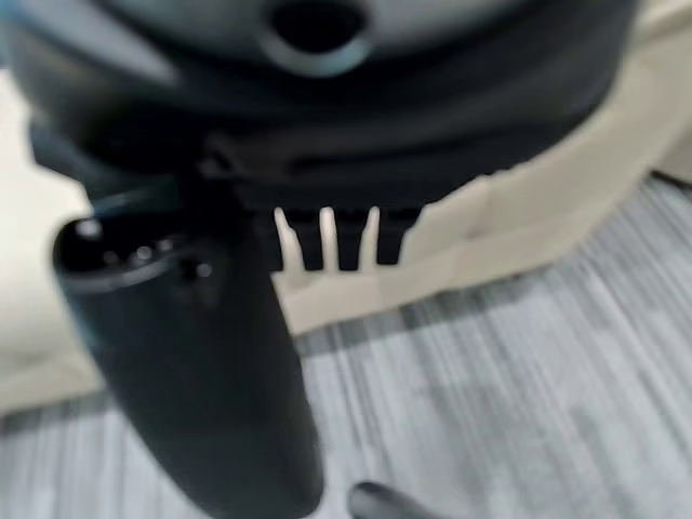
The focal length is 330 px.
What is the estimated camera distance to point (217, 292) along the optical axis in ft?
0.221

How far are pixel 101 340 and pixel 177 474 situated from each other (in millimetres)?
47

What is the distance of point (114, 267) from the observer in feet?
0.198

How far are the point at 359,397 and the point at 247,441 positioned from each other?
557 mm

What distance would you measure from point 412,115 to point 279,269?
8.4cm

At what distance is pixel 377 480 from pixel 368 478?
0.016m

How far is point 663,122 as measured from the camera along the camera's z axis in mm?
291

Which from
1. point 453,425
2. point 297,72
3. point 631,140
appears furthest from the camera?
point 453,425

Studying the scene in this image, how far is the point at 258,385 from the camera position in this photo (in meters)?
0.081

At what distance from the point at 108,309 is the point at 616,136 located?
39.0cm

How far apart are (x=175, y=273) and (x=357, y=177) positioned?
0.127 feet

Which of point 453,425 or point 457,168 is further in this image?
point 453,425

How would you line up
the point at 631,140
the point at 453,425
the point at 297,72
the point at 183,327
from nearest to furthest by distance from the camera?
the point at 297,72 < the point at 183,327 < the point at 631,140 < the point at 453,425

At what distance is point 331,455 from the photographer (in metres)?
0.569

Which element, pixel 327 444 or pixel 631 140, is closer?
pixel 631 140

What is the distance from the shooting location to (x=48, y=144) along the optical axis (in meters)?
0.053

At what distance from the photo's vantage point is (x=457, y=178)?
6.4 centimetres

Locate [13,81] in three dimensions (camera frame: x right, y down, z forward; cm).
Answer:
(-4.6, -2.6, 4.4)

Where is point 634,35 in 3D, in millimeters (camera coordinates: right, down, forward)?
(187, -154, 207)

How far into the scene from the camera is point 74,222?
0.066 metres

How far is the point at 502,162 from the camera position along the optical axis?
0.062 metres

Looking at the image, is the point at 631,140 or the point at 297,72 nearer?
the point at 297,72

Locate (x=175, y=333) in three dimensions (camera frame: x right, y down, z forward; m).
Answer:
(-0.033, 0.012, 0.064)
